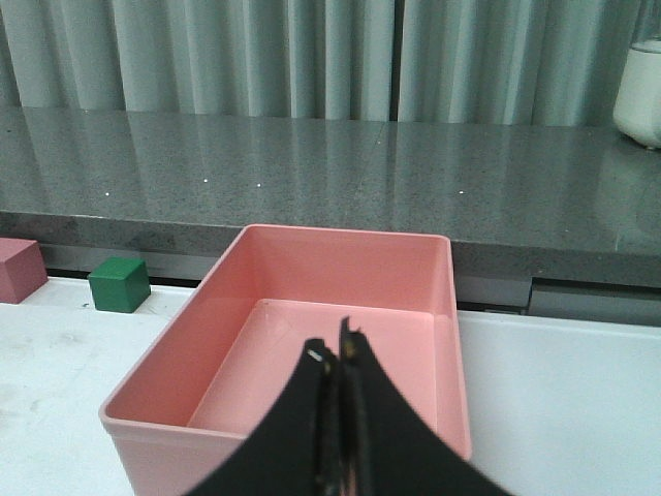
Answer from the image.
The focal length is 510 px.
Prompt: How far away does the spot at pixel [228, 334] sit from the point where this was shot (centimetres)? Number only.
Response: 54.1

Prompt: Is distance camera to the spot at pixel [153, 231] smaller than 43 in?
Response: yes

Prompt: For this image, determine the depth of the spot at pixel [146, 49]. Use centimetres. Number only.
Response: 123.2

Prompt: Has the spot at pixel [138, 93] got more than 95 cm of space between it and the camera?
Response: yes

